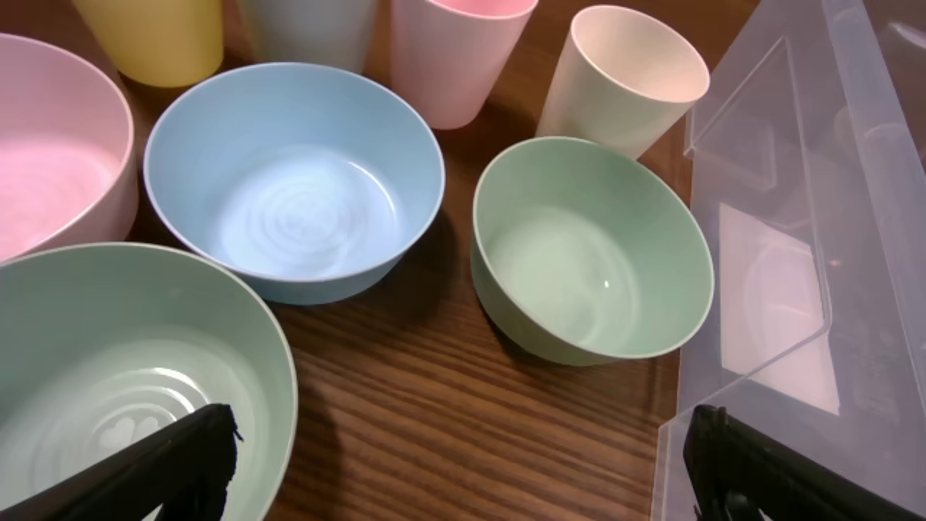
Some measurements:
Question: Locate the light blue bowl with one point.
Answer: (292, 183)

